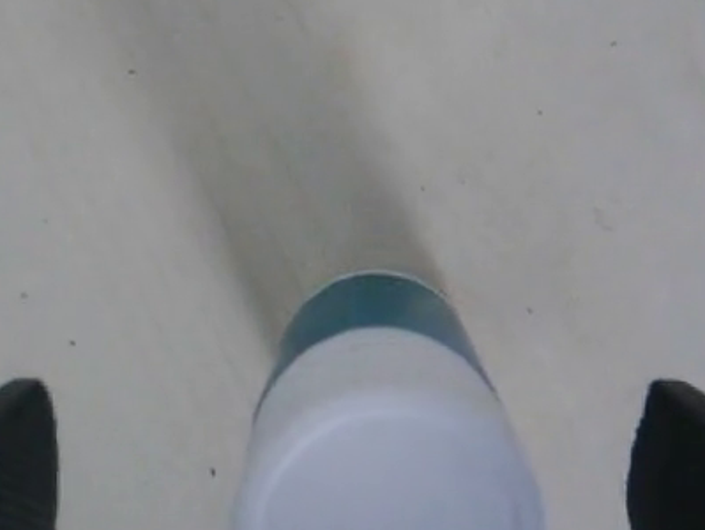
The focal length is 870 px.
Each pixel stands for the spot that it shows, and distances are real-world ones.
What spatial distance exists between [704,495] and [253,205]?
0.321 ft

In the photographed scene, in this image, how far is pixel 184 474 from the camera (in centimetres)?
17.8

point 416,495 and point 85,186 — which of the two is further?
point 85,186

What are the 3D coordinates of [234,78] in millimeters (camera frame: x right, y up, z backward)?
(-23, 36, -165)

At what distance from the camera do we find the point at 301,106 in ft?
0.543

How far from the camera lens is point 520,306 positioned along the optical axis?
0.171 meters

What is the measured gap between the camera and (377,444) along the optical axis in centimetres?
9.8

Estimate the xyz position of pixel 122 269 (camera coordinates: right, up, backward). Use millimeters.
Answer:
(-45, -1, -171)

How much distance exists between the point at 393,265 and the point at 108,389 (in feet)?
0.202

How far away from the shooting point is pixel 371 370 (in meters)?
0.103

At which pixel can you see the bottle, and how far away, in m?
(393, 516), 0.099 m

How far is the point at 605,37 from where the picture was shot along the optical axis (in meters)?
0.162

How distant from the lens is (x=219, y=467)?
0.581 ft

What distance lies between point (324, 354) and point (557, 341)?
7.4 cm

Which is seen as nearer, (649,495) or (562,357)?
(649,495)

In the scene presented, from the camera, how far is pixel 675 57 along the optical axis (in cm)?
16.3

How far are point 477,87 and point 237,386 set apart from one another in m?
0.075
